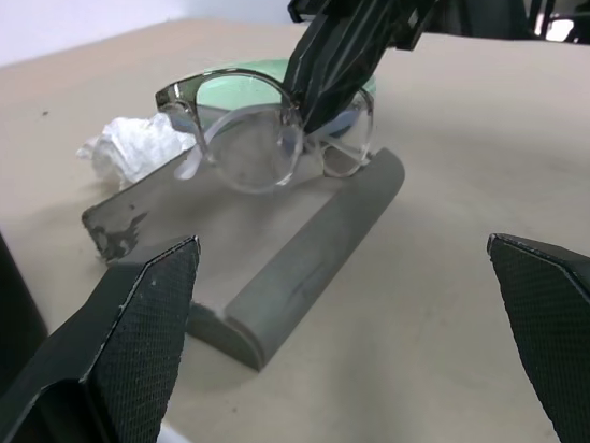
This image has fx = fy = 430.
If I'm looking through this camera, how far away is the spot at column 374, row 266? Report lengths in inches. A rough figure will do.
9 in
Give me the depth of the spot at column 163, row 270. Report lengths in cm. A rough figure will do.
8 cm
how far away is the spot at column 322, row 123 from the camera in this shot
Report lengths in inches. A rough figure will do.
8 in
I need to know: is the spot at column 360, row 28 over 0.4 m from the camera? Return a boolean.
false
